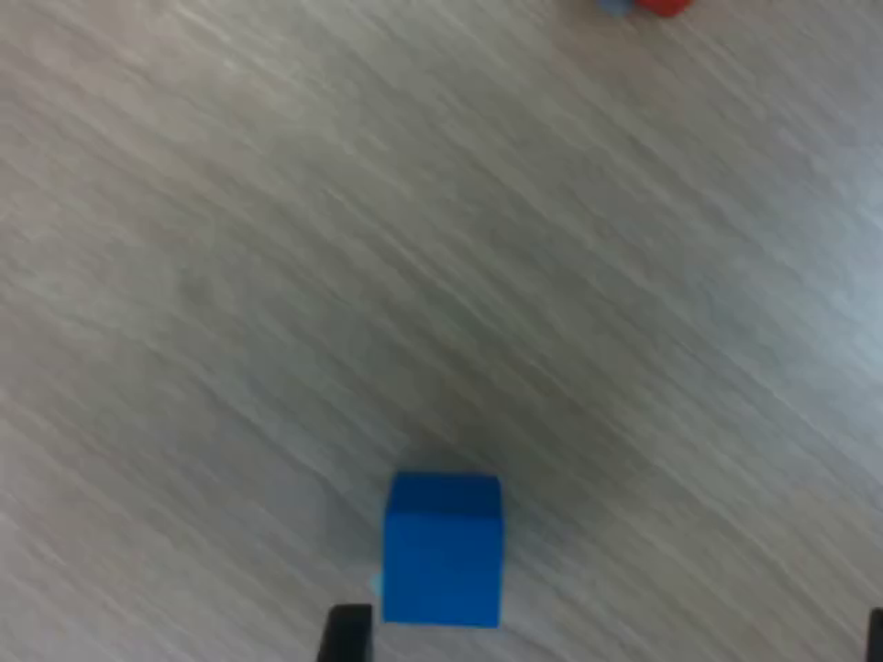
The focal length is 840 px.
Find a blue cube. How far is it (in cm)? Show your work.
Location: (443, 527)
Edges: (440, 624), (446, 475)
Size in pixels = √((446 − 440)² + (624 − 475)²) = 149 px
Real size ≈ 3.3 cm
Depth = focal length × real size / size in pixels = 840 × 3.3 / 149 = 18.6 cm
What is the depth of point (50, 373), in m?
0.201
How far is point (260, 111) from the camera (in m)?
0.186
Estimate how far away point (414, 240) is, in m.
0.191
